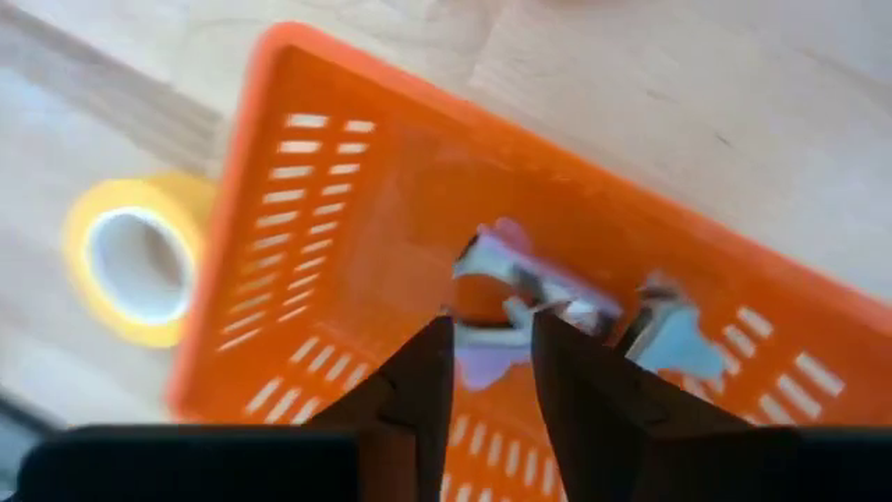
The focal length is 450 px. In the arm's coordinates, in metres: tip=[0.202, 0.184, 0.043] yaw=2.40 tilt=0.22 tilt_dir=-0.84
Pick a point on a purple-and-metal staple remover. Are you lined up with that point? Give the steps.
Purple-and-metal staple remover: at (489, 336)
Where the gripper would land: (503, 286)
Error right in the picture ≈ -0.004 m
Error up in the picture ≈ -0.017 m
Picture right, in the arm's axes = (cos(yaw), sin(yaw)) = (cos(2.40), sin(2.40)) = (-0.737, 0.675)
Picture up, in the arm's axes = (-sin(yaw), cos(yaw)) = (-0.675, -0.737)
Move = error right * picture right + error up * picture up = -0.004 * (-0.737, 0.675) + (-0.017) * (-0.675, -0.737) = (0.014, 0.010) m
New position = tip + move = (0.202, 0.184) + (0.014, 0.010) = (0.216, 0.194) m
Distance to move = sqrt(0.014^2 + 0.010^2) = 0.017 m
Lined up (within 0.02 m)? 0.017 < 0.02, so yes
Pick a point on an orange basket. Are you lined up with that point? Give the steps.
Orange basket: at (349, 195)
Where the gripper would land: (503, 286)
Error right in the picture ≈ -0.056 m
Error up in the picture ≈ 0.020 m
Picture right, in the arm's axes = (cos(yaw), sin(yaw)) = (cos(2.40), sin(2.40)) = (-0.737, 0.675)
Picture up, in the arm's axes = (-sin(yaw), cos(yaw)) = (-0.675, -0.737)
Move = error right * picture right + error up * picture up = -0.056 * (-0.737, 0.675) + 0.020 * (-0.675, -0.737) = (0.028, -0.053) m
New position = tip + move = (0.202, 0.184) + (0.028, -0.053) = (0.230, 0.131) m
Distance to move = sqrt(0.028^2 + (-0.053)^2) = 0.060 m
Lined up (within 0.02 m)? 0.060 >= 0.02, so no
